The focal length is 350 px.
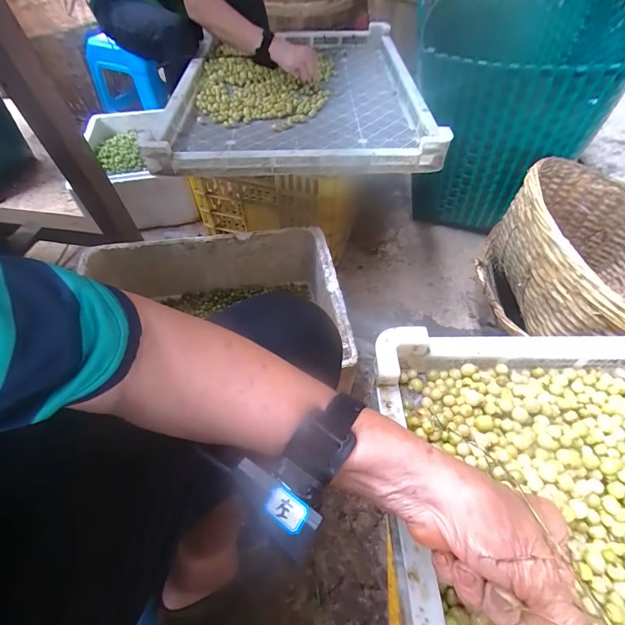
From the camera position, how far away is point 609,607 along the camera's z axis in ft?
0.897

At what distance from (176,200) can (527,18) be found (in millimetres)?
1252

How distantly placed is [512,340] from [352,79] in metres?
0.960

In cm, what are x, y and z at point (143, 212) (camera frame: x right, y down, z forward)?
(-50.6, -30.1, 103.9)

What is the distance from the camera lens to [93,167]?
2.248ft

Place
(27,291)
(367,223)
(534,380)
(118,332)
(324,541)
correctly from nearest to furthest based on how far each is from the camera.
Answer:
(27,291) → (118,332) → (534,380) → (324,541) → (367,223)

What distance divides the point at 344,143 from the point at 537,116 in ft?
1.321

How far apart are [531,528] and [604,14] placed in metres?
1.466

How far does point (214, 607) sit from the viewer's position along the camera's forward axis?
0.517 metres

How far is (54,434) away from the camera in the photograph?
0.253 meters

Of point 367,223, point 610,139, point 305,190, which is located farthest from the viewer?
point 610,139

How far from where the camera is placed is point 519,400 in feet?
1.218

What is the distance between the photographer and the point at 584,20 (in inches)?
40.72

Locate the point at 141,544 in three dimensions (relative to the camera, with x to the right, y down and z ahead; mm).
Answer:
(-132, 180, 269)

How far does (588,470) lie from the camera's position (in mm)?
336

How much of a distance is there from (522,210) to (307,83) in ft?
2.280

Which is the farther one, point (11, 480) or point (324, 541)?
point (324, 541)

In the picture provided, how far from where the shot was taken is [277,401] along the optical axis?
23.1 centimetres

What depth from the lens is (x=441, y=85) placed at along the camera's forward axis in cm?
78.0

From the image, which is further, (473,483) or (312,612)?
(312,612)

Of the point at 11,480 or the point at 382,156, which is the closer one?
the point at 11,480

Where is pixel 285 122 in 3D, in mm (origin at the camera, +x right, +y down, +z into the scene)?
(-66, -459, 836)

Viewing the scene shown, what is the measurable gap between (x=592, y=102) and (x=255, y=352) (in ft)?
2.839
